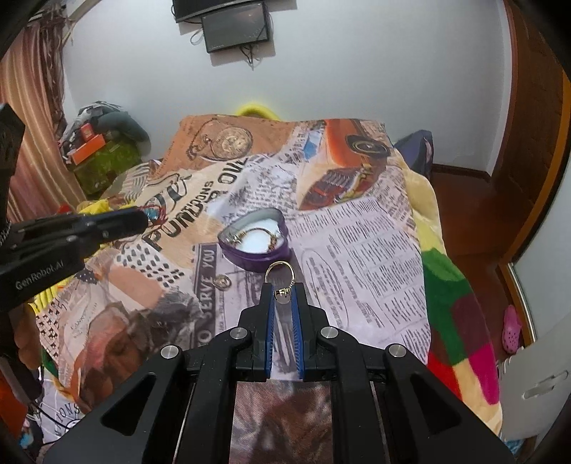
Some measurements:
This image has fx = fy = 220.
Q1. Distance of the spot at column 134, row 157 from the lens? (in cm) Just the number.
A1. 147.4

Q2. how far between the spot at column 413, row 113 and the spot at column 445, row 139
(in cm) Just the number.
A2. 36.7

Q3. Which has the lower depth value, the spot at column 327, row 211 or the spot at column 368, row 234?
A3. spot at column 368, row 234

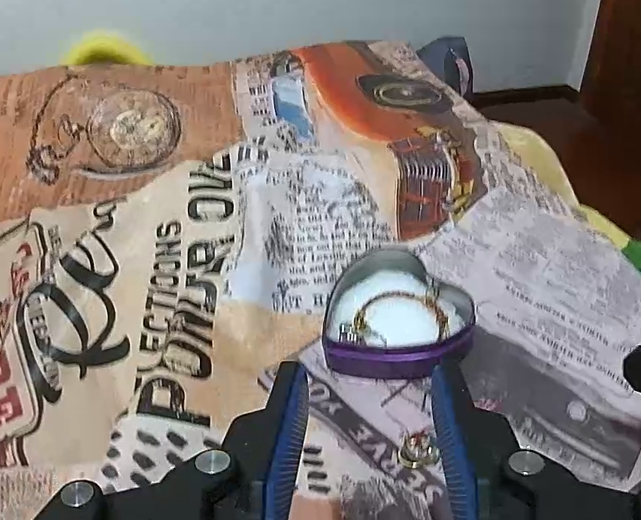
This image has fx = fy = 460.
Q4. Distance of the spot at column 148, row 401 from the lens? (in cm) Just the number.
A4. 23.1

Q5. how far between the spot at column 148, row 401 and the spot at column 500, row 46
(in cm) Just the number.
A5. 196.9

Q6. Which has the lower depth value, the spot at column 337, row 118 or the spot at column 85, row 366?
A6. spot at column 85, row 366

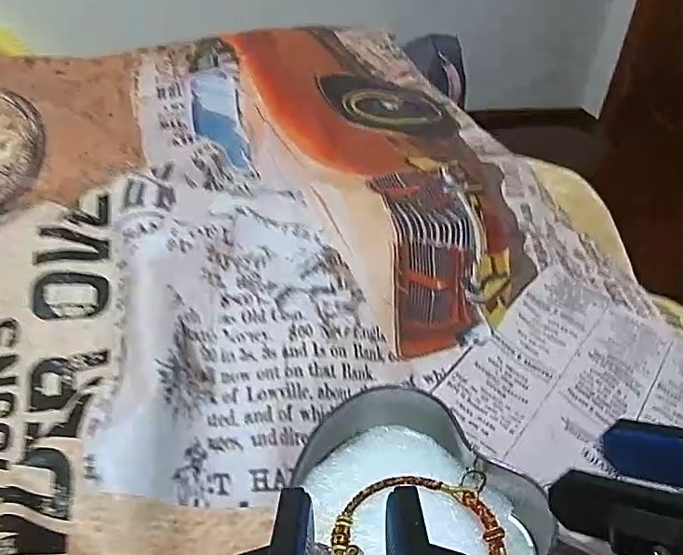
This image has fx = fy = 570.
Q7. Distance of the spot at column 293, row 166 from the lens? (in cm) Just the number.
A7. 50.7

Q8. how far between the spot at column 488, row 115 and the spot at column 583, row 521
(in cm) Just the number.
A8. 193.9

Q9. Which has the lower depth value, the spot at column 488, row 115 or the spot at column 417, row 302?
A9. spot at column 417, row 302

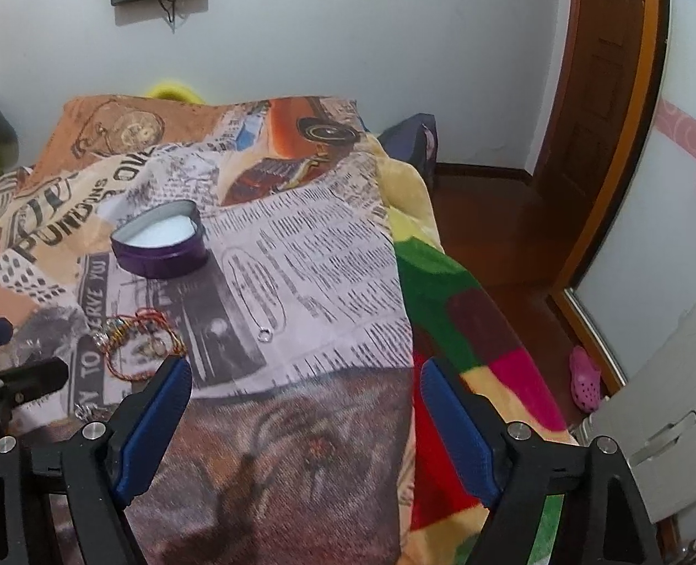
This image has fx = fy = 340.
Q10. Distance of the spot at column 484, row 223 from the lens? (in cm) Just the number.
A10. 154.5

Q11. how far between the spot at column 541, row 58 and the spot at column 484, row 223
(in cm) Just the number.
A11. 111.7

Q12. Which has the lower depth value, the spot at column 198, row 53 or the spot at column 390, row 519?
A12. spot at column 390, row 519

